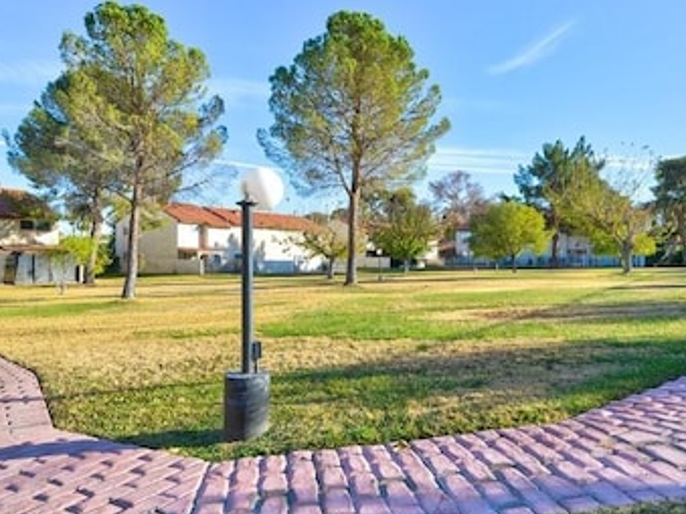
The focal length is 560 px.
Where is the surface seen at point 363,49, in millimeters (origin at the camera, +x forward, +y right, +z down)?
(20734, 808, -7604)

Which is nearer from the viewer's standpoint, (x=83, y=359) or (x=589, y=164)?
(x=83, y=359)

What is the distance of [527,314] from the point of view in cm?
1101

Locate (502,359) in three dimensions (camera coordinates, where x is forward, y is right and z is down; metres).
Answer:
(6.36, 1.85, 1.17)

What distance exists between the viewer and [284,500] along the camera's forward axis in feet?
9.43

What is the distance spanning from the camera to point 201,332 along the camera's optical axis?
9704 millimetres

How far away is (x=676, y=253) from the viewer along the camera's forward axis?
51.3m

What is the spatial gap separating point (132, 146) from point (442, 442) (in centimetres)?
1662

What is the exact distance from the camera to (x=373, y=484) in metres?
3.02

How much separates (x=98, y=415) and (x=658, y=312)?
1020cm

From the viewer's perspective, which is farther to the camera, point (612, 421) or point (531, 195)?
point (531, 195)

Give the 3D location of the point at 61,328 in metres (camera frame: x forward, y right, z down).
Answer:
(10.89, -5.22, 1.35)

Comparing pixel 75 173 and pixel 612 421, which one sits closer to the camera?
pixel 612 421

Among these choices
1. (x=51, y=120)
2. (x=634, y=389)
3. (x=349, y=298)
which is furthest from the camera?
(x=51, y=120)

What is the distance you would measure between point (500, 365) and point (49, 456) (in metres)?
4.26

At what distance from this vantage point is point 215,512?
9.08 ft

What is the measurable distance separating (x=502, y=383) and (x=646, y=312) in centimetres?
723

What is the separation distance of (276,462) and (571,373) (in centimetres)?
341

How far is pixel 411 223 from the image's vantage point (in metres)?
41.5

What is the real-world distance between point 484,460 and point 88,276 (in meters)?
35.3

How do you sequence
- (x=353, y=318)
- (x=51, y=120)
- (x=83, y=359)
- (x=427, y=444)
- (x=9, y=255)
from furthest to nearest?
1. (x=9, y=255)
2. (x=51, y=120)
3. (x=353, y=318)
4. (x=83, y=359)
5. (x=427, y=444)

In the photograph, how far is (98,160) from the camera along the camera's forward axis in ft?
59.1

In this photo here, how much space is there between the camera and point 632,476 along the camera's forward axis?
2.95m
